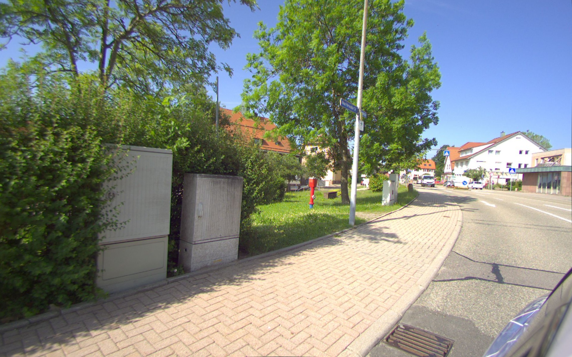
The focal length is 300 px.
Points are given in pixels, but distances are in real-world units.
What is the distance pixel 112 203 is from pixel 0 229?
838mm

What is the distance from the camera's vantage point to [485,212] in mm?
12228

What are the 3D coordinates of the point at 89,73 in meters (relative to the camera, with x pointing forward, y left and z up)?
(2.84, 1.85, 0.94)

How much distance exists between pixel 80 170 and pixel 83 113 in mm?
897

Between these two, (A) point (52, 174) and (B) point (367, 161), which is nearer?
(A) point (52, 174)

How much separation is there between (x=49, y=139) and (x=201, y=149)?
1.84 metres

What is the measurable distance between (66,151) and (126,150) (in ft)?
1.69

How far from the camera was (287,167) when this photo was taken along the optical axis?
60173 millimetres

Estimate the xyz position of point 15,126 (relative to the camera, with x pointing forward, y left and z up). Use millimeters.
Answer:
(2508, 2258, 399)

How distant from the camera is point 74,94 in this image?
11.3 feet

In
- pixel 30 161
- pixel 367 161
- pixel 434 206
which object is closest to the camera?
pixel 30 161

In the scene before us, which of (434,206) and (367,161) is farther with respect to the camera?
(434,206)

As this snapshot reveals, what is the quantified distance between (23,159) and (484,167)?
248 feet

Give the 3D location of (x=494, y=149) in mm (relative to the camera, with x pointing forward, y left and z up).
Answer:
(67110, -48313, 5650)

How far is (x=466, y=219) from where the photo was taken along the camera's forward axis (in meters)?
10.3

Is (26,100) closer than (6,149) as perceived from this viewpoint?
No

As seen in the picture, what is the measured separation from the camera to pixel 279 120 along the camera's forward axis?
13.6m

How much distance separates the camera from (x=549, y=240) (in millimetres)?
7014

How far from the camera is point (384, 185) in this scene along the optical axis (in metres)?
12.9

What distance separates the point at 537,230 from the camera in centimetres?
834

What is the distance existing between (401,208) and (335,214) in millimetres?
3965

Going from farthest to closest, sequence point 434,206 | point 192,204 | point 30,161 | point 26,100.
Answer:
point 434,206
point 192,204
point 26,100
point 30,161

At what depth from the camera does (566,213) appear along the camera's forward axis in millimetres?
12816
